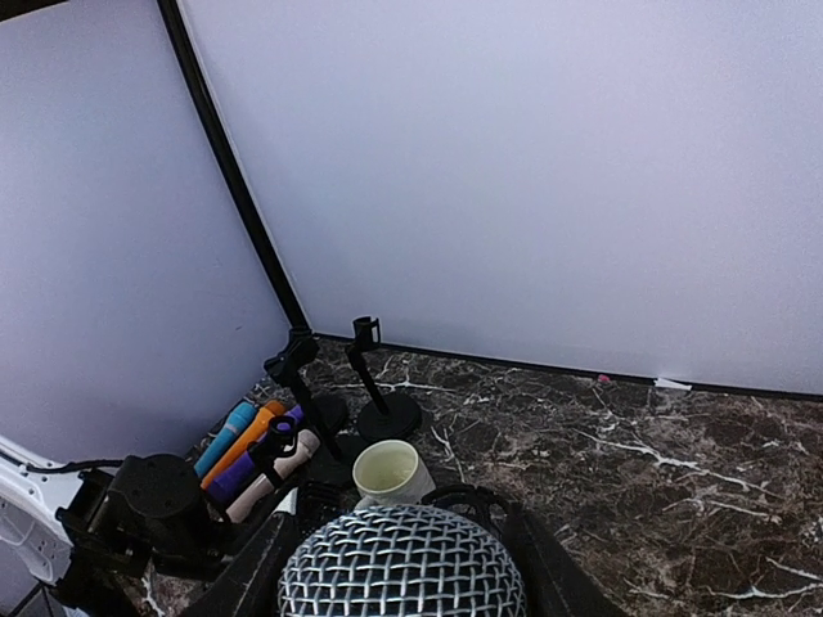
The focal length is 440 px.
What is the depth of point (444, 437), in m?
0.676
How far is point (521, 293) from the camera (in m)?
0.712
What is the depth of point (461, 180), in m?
0.652
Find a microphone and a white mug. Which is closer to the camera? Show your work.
Microphone: at (392, 559), depth ≈ 6.7 cm
White mug: at (390, 472), depth ≈ 58.3 cm
Depths: 6.7 < 58.3
Closer: microphone
